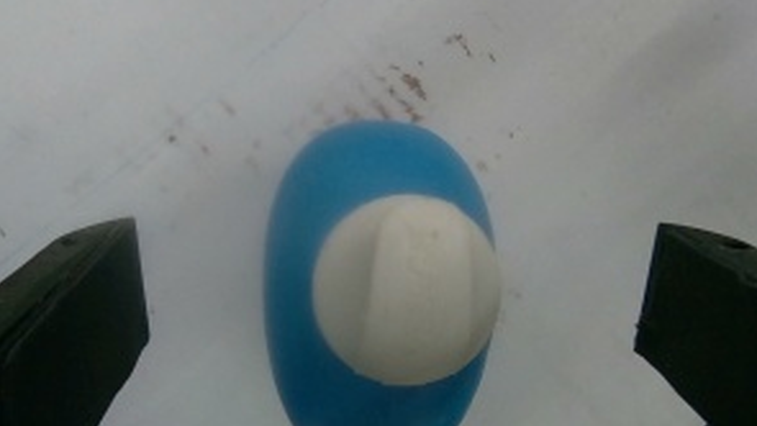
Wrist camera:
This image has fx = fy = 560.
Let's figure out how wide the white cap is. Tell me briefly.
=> Somewhere near 1.2 inches.
